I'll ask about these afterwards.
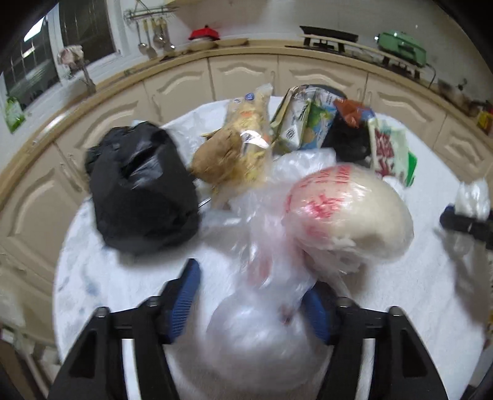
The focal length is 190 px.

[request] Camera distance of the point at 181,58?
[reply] About 680 mm.
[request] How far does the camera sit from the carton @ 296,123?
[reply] About 191 mm.
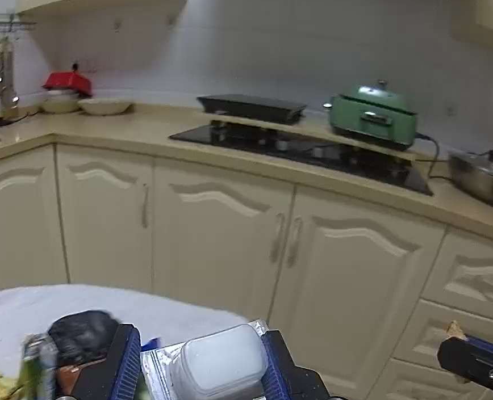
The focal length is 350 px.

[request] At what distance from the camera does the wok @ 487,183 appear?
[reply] About 957 mm.
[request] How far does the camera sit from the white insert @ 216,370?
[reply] About 102 mm.
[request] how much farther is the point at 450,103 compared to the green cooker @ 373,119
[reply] About 328 mm.
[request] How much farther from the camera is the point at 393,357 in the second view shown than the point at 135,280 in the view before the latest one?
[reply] 887 mm.
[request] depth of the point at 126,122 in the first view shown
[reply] About 620 mm.
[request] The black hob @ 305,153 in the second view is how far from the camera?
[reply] About 1078 mm.
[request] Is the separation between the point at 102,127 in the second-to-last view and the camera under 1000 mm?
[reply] Yes.
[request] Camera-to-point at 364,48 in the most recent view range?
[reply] About 1314 mm.
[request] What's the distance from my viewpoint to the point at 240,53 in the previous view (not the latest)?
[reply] About 719 mm.
